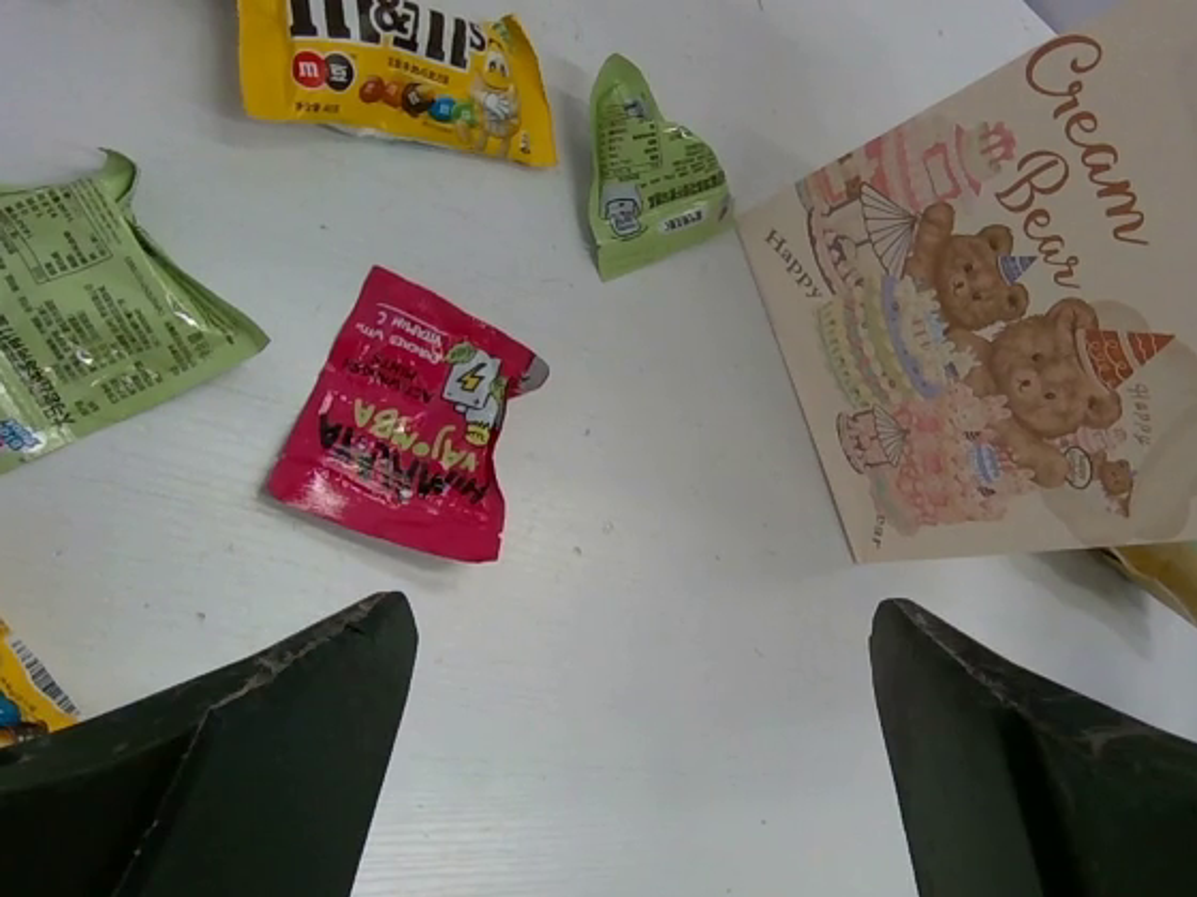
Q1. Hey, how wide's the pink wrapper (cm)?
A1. 7.6 cm

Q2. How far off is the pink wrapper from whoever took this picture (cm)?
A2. 33.7 cm

